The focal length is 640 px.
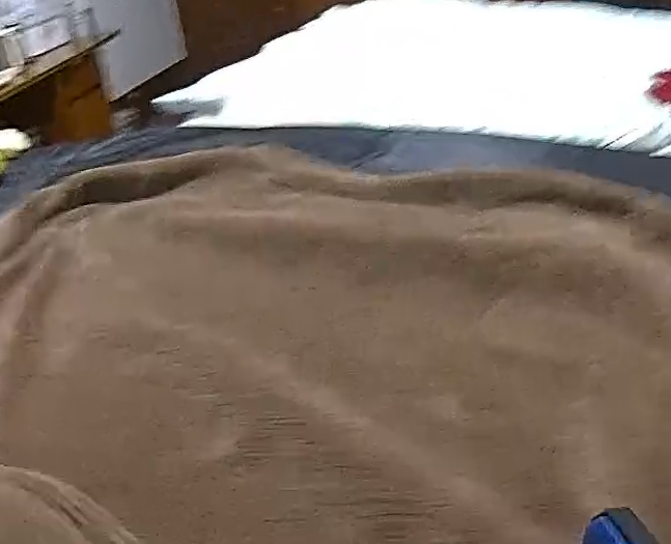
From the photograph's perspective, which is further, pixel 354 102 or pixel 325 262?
pixel 354 102

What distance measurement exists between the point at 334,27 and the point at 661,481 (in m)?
1.71

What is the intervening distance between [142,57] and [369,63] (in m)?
2.78

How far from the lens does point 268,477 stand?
0.791 feet

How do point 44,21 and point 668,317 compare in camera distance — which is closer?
point 668,317

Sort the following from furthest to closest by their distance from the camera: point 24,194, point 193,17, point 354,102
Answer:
point 193,17, point 354,102, point 24,194

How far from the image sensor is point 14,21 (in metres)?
2.46

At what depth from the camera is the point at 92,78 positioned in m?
2.48

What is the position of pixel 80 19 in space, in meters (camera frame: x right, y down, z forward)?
(-1.249, -1.282, 2.827)

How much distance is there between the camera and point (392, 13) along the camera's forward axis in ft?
5.96

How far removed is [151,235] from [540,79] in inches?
40.73

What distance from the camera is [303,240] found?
38.6 centimetres

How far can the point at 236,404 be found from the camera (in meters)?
0.28

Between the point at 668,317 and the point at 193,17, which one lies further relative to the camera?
the point at 193,17

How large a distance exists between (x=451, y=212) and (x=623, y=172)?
18.6cm

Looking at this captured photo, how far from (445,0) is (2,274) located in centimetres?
186.9

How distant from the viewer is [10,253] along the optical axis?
0.44 metres

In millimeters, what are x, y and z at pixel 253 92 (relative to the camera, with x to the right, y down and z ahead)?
(-147, -328, 1127)

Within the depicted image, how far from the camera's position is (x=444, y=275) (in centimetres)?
33.8

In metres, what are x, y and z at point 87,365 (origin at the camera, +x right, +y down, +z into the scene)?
(-0.130, 0.048, 0.316)

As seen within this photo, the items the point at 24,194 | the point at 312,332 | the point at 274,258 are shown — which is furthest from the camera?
the point at 24,194

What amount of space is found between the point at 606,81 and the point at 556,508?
1186mm

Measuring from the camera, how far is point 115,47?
11.195ft
